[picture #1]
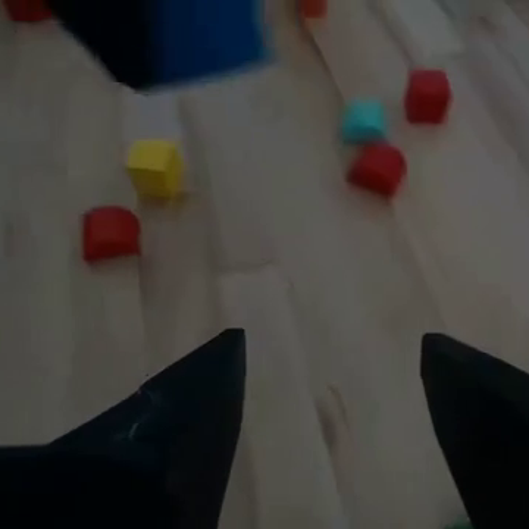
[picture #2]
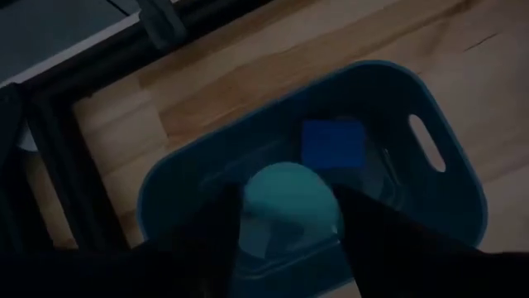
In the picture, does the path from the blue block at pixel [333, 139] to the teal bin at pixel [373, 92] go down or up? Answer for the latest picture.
up

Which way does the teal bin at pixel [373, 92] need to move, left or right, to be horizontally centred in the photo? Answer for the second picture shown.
left

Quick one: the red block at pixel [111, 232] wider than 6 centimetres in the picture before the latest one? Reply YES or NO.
NO

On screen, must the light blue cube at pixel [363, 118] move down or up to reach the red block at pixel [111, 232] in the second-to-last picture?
down

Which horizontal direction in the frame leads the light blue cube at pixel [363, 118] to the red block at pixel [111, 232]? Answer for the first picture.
left

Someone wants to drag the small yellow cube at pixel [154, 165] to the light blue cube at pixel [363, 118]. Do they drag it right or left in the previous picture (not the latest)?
right

